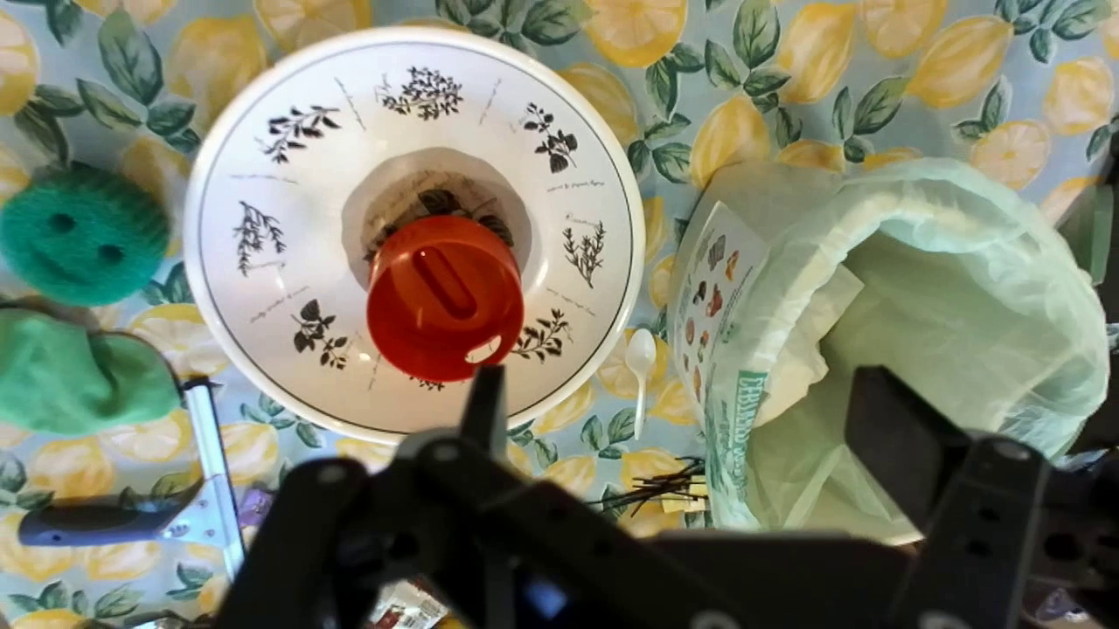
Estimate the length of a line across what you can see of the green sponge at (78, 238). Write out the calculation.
Actual span ≈ 10.2 cm
Edges: (40, 291), (124, 178)
Apparent span = √((124 - 40)² + (291 - 178)²) = 141 px
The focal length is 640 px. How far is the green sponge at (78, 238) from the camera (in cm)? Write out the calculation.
Distance from the camera = focal length · actual span / apparent span = 640 · 10.2 / 141 = 46.3 cm
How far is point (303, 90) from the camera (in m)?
0.43
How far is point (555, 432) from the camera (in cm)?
65.5
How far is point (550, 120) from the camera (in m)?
0.47
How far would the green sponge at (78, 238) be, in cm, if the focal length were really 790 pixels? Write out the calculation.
Distance from the camera = focal length · actual span / apparent span = 790 · 10.2 / 141 = 57.1 cm
